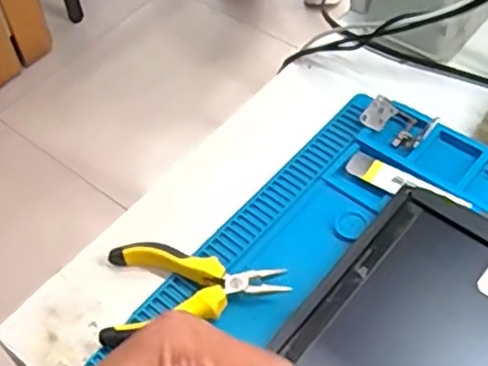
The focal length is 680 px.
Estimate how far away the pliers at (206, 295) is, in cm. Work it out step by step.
Edges: (99, 342), (292, 288)
Actual size parallel to the image plane ≈ 12.8 cm
Size in the image = √((292 - 99)² + (342 - 288)²) = 200 px
Depth = focal length × actual size / size in the image = 680 × 12.8 / 200 = 43.5 cm
